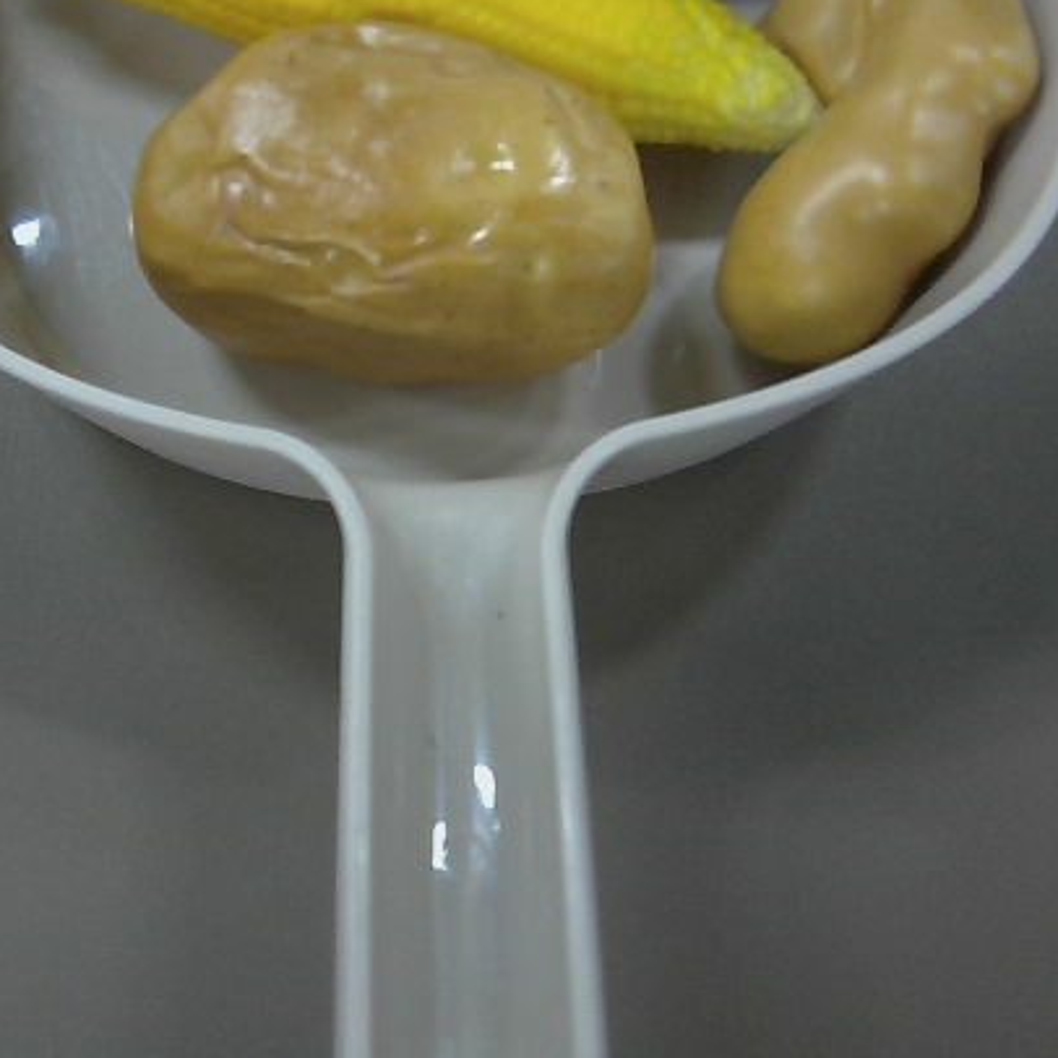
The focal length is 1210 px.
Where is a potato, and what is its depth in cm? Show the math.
Location: (381, 201)
Edges: (134, 203), (644, 203)
Span in pixels = 644 - 134 = 510 px
True span ≈ 8.2 cm
Distance from the camera = focal length * true span / span in pixels = 1210 * 8.2 / 510 = 19.5 cm
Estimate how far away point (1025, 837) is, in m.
0.212
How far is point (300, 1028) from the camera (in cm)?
20.7
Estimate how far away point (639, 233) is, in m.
0.193
